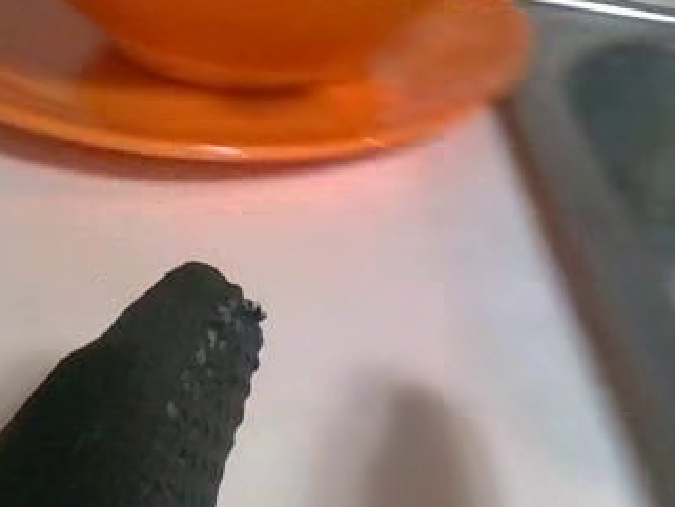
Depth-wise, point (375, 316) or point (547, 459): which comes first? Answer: point (547, 459)
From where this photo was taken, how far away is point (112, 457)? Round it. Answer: 3 in
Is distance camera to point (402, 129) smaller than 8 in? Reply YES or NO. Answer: NO
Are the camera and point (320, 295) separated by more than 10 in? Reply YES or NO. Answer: NO
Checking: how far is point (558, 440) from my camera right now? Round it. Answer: 7 in
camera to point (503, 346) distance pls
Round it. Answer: 8 in
